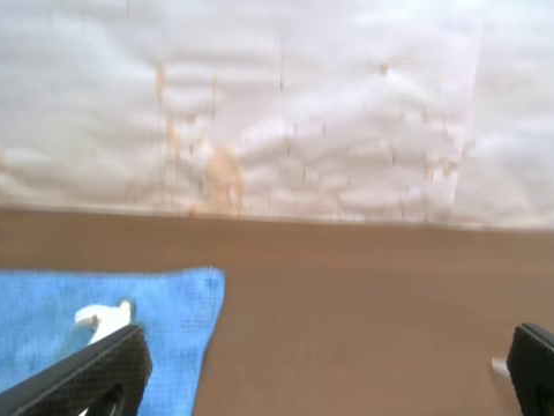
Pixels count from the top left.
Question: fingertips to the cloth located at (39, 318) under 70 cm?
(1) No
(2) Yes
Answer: 2

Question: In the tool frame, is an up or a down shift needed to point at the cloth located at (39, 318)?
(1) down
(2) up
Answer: 1

